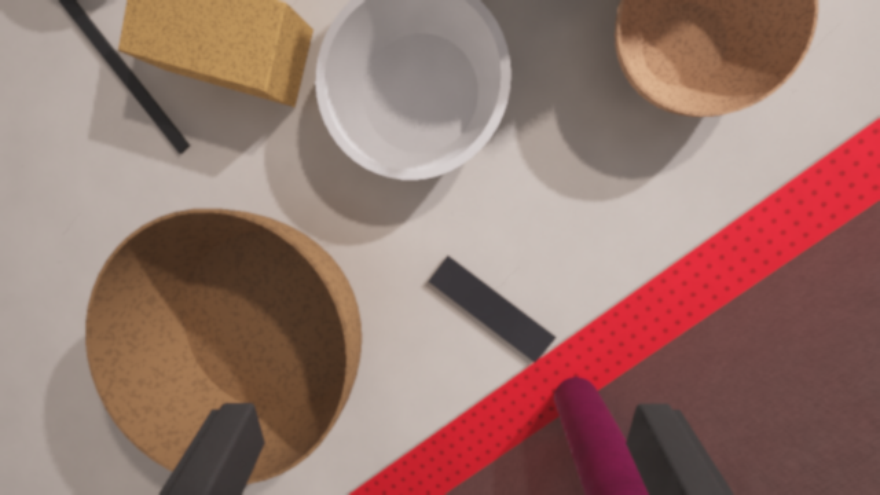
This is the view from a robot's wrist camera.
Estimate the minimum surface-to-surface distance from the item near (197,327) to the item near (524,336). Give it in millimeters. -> 43
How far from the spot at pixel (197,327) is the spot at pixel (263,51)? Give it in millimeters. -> 175
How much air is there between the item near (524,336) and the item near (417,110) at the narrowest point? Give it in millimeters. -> 51
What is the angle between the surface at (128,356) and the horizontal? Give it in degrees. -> 81
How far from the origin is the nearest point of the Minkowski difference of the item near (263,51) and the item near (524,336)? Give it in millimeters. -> 129
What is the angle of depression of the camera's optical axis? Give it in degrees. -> 81
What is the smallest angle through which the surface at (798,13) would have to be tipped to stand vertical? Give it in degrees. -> 18
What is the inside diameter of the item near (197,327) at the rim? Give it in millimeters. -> 140
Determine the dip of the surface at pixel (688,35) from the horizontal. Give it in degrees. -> 0
